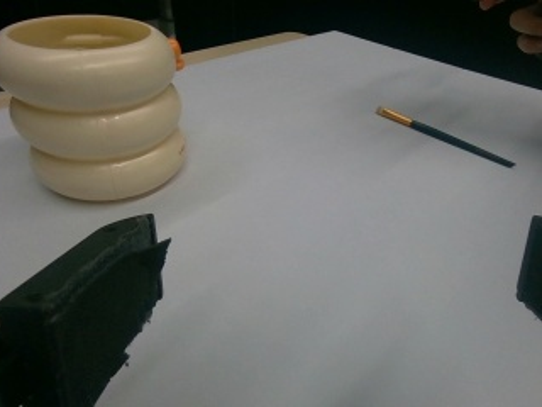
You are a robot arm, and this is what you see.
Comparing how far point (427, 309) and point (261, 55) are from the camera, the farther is point (261, 55).
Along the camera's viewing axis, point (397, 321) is 19.9 cm out.
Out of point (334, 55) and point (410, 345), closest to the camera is point (410, 345).
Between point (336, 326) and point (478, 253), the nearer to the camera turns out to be point (336, 326).
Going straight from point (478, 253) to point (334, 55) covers 40.6 cm.
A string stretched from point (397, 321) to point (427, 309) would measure 2.2 cm.
